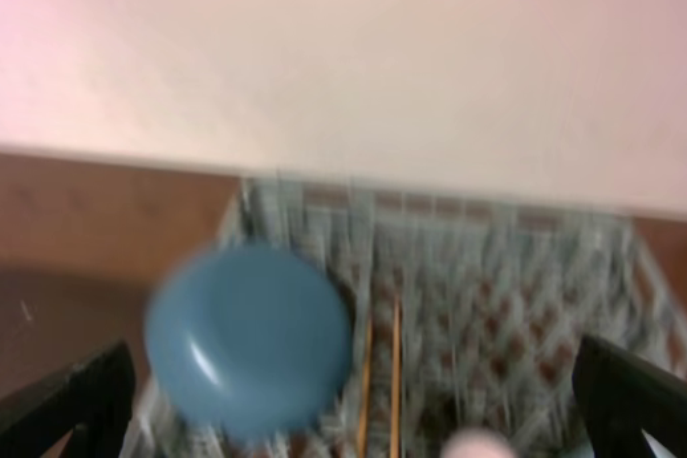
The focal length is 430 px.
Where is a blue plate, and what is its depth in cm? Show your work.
Pixel: (248, 327)
Edge pixels: (152, 367), (348, 314)
Size in pixels = √((348 − 152)² + (367 − 314)²) = 203 px
Real size ≈ 18.2 cm
Depth = focal length × real size / size in pixels = 430 × 18.2 / 203 = 38.6 cm
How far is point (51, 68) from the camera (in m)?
0.623
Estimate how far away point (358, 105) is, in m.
0.624
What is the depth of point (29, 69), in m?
0.627
